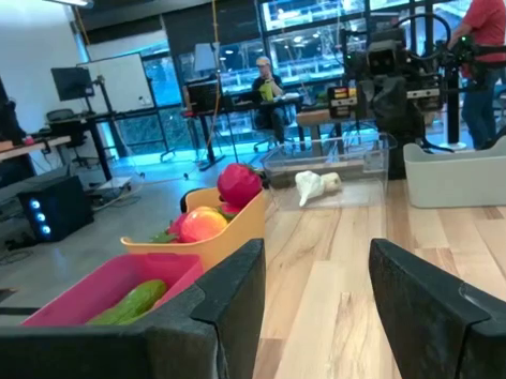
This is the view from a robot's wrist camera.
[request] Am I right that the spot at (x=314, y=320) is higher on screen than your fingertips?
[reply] no
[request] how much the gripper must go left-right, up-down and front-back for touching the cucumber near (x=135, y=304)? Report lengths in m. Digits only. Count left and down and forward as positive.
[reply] (0.170, 0.178, 0.210)
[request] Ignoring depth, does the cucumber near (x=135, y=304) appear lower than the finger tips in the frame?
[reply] yes
